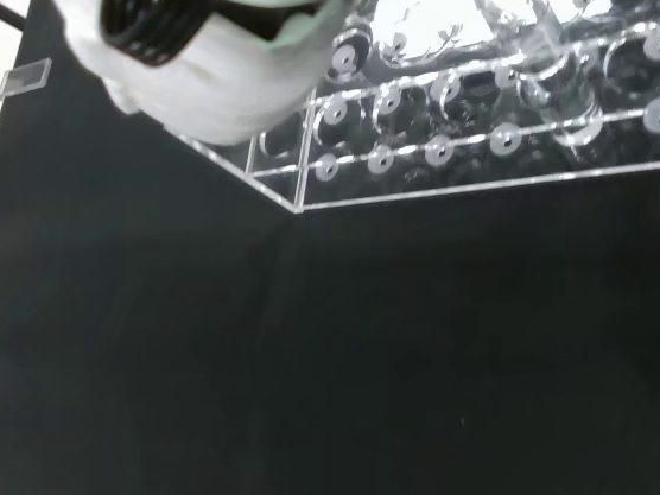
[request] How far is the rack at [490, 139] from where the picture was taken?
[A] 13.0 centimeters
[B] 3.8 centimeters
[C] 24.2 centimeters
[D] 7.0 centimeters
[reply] [C] 24.2 centimeters
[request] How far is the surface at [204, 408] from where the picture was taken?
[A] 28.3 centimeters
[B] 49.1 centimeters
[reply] [A] 28.3 centimeters
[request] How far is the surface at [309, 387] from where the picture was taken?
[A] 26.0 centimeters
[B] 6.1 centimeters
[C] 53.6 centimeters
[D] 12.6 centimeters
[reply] [A] 26.0 centimeters
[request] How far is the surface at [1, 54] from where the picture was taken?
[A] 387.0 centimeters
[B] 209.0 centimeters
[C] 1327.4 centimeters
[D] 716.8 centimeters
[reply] [B] 209.0 centimeters
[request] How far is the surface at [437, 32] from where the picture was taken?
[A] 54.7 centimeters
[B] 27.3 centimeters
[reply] [B] 27.3 centimeters
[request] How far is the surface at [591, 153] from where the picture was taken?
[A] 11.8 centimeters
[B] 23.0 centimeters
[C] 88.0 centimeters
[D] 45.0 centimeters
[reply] [B] 23.0 centimeters
